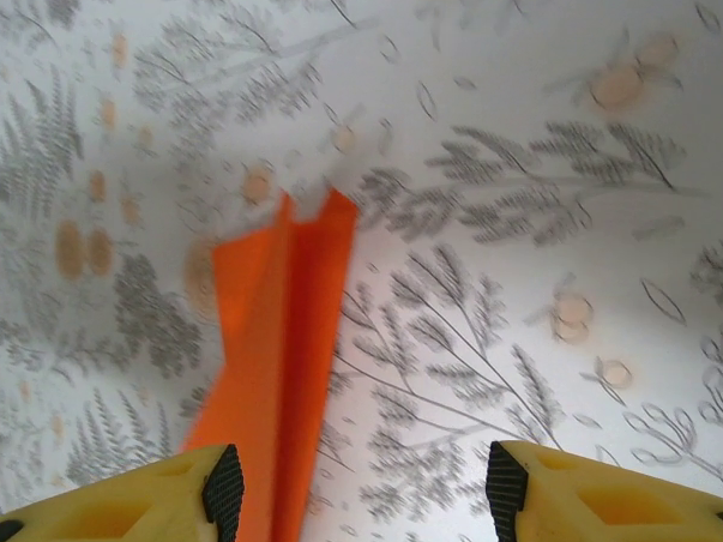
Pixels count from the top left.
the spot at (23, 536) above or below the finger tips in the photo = below
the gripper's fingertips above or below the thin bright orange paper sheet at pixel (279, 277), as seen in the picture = below
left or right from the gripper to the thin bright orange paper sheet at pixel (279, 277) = left
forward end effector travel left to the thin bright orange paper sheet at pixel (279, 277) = 9.6 centimeters
